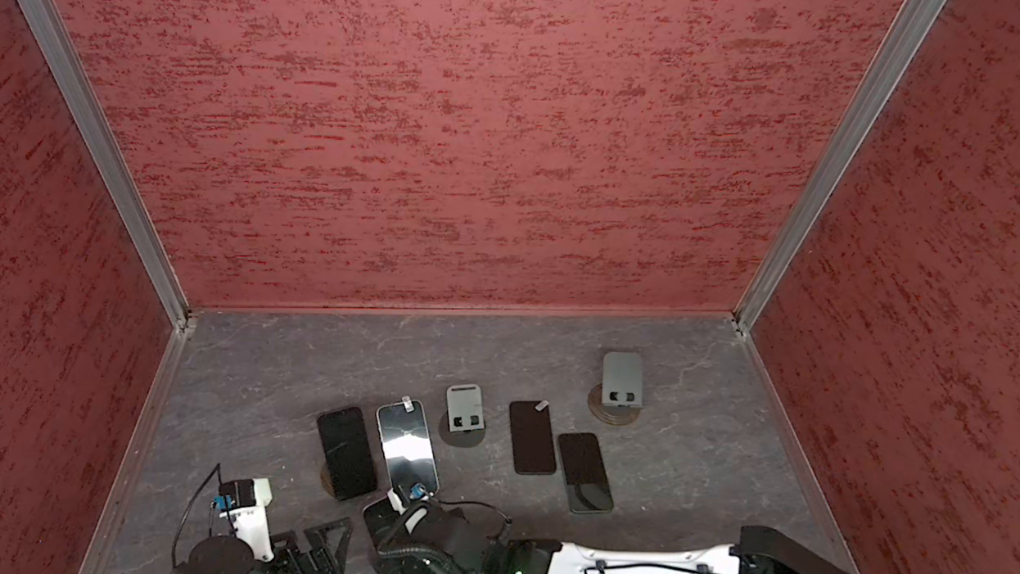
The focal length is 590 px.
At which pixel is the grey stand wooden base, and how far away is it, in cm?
(616, 402), 102.7 cm
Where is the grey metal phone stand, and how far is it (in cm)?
(463, 424), 100.5 cm
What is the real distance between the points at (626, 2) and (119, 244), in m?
0.906
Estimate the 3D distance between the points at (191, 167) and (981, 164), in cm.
112.7
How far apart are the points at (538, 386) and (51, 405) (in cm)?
79.4
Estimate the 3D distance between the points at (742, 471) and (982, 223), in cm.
47.3
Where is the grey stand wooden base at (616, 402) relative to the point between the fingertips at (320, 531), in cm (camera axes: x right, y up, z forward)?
45.7, 14.5, 28.8
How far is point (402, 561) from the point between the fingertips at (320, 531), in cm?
11.0
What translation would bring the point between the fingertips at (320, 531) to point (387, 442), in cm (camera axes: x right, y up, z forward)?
6.9, 9.0, 16.9
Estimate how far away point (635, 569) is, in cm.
52.9
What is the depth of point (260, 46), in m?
0.851
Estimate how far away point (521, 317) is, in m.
1.233
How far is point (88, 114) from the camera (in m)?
0.913
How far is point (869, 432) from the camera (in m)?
0.923
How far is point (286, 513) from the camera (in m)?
0.955
